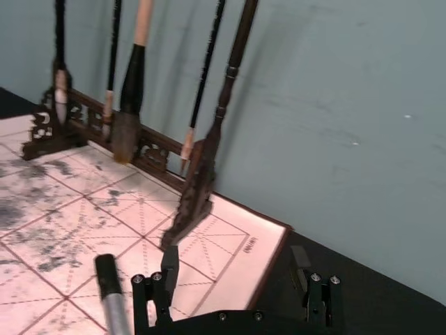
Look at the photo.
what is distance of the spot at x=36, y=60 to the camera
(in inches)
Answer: 21.0 in
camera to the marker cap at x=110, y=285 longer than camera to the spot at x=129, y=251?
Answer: no
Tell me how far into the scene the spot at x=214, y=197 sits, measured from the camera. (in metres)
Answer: 0.437 m
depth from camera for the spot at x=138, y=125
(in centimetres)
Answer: 32.6 cm
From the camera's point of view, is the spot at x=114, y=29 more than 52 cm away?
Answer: no
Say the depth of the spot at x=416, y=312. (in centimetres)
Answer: 33.3 cm
